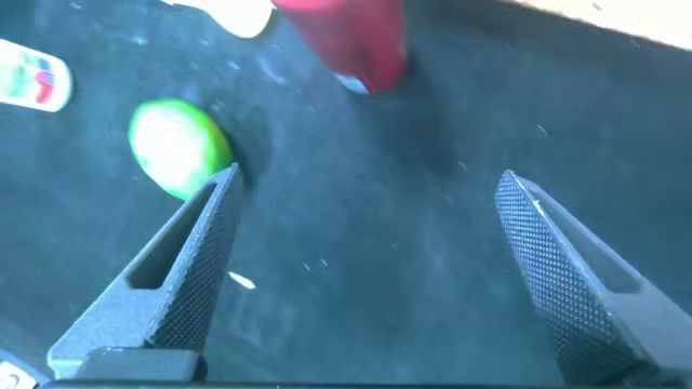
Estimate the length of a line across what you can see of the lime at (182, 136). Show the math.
Physical size ≈ 6.0 cm
Endpoints: (143, 169), (208, 115)
Size in pixels = √((208 − 143)² + (169 − 115)²) = 85 px
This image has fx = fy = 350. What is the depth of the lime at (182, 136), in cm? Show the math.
Depth = focal length × physical size / size in pixels = 350 × 6.0 / 85 = 24.7 cm
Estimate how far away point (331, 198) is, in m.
0.273
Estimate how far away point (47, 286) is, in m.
0.353
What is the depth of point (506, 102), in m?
0.238
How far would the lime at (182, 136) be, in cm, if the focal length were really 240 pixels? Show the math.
Depth = focal length × physical size / size in pixels = 240 × 6.0 / 85 = 16.9 cm
